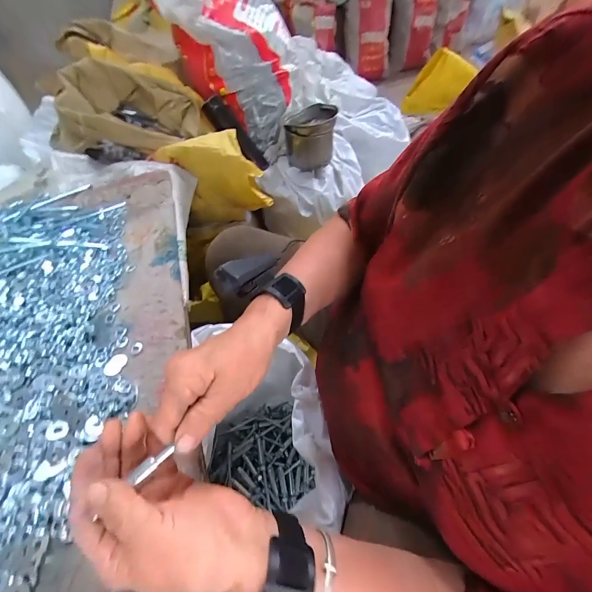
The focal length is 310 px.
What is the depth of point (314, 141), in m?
0.811
